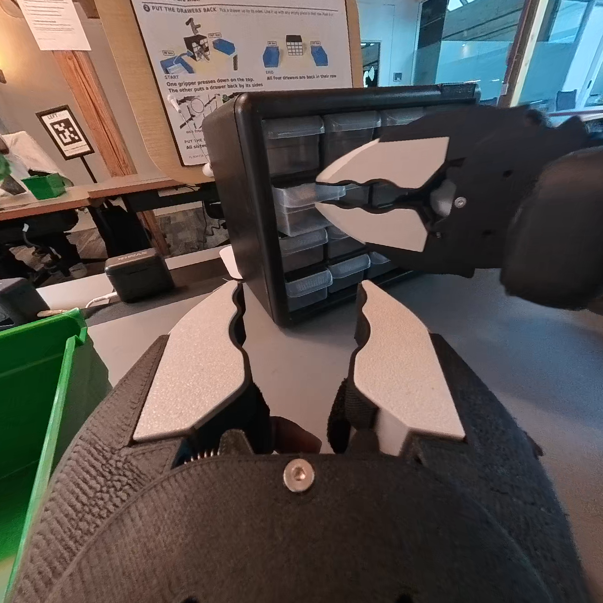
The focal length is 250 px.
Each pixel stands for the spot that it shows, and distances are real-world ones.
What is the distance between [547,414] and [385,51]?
6.000 meters

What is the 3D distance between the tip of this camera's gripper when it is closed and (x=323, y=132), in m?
0.145

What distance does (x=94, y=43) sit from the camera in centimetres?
404.2

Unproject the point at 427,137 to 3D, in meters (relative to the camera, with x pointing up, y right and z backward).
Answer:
(0.094, 0.073, -0.145)

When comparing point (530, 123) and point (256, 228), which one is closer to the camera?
point (530, 123)

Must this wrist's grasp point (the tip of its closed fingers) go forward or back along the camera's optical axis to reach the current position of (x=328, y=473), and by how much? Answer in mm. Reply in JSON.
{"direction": "back", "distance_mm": 94}

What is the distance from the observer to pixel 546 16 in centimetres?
425.7

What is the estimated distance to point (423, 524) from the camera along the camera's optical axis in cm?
4.3

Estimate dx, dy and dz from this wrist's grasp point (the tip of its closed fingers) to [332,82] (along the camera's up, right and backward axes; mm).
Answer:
(326, 49, -245)

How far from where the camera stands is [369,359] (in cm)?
8.0

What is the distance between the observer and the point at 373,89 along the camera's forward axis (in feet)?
0.699

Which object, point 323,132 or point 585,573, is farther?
point 323,132

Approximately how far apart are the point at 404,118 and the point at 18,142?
9.428 ft

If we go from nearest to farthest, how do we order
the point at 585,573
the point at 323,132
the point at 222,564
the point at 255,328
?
the point at 222,564
the point at 585,573
the point at 323,132
the point at 255,328

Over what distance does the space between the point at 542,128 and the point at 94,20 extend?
7027mm

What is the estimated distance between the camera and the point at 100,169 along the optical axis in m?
3.316

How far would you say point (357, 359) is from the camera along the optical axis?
8.0cm

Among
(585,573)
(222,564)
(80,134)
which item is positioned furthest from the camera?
(80,134)

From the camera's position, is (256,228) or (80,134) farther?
(80,134)

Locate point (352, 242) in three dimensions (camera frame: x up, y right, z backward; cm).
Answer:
(6.7, 5.9, -29.1)

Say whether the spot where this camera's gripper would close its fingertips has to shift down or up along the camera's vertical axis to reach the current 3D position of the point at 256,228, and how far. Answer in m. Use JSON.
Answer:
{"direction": "up", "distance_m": 0.056}

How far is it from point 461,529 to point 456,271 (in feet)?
0.490

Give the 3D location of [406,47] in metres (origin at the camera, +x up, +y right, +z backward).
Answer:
(4.348, 1.797, -4.326)

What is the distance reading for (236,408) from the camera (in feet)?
0.226

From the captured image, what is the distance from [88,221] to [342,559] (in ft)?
15.877

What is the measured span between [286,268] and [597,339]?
307 millimetres

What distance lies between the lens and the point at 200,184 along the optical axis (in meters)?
1.526
